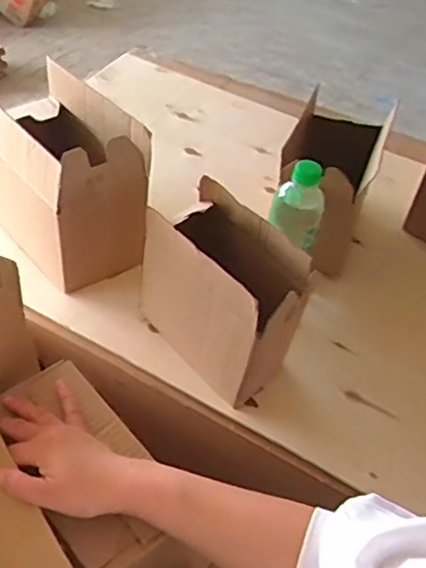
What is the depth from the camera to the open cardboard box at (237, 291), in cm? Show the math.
Edges: (146, 214), (293, 336)
Physical size parallel to the image plane ≈ 23.3 cm
Size in the image = sqrt((293 - 146)^2 + (336 - 214)^2) = 191 px
Focal length ≈ 610 px
Depth = focal length * physical size / size in the image = 610 * 23.3 / 191 = 74.4 cm
